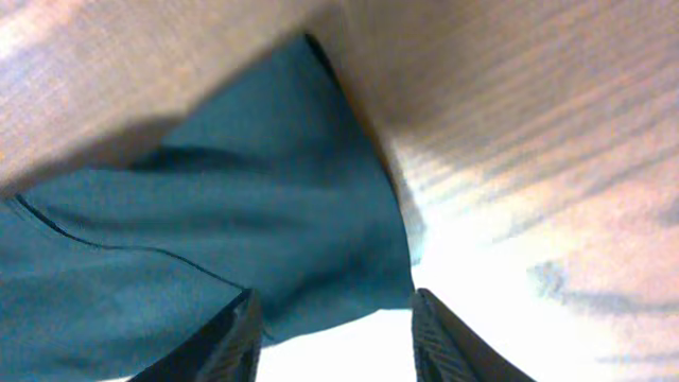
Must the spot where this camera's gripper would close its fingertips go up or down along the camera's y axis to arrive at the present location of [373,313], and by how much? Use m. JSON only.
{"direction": "down", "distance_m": 0.025}

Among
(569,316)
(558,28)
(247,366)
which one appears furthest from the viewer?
(569,316)

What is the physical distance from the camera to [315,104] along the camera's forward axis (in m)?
0.14

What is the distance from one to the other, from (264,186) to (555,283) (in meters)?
0.13

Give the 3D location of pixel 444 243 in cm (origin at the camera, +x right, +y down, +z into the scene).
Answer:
(4.7, 2.4, 15.0)

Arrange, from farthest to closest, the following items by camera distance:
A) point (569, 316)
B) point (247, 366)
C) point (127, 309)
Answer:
point (127, 309) > point (569, 316) > point (247, 366)

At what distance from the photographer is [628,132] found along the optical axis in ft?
0.41

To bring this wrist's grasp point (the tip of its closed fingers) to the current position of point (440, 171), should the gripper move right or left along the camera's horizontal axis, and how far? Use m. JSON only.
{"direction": "right", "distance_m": 0.044}

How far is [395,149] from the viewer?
0.14 metres

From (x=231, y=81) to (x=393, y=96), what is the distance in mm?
70

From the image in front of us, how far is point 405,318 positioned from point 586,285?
0.08 meters

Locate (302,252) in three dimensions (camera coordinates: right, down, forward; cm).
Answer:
(-1.6, 2.9, 16.1)

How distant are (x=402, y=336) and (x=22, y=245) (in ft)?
0.70

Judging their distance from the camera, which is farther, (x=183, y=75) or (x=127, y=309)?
(x=127, y=309)

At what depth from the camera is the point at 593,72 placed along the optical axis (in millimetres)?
124

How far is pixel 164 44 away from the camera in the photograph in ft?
0.50

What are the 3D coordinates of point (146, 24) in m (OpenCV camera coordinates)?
(-0.084, -0.073, 0.151)

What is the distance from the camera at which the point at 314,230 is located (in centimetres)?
15.6

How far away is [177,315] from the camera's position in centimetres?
18.6

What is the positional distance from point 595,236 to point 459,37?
96 millimetres

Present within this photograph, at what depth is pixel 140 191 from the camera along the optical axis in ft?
0.55

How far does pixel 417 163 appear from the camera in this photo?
144 mm

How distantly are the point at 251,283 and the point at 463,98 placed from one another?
13.0cm

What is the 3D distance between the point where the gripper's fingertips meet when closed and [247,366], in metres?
0.03

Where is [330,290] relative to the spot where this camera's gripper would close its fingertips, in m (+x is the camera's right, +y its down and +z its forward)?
(-0.003, 0.013, 0.069)

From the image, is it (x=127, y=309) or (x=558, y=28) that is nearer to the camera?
(x=558, y=28)

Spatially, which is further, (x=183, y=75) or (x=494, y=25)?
(x=183, y=75)
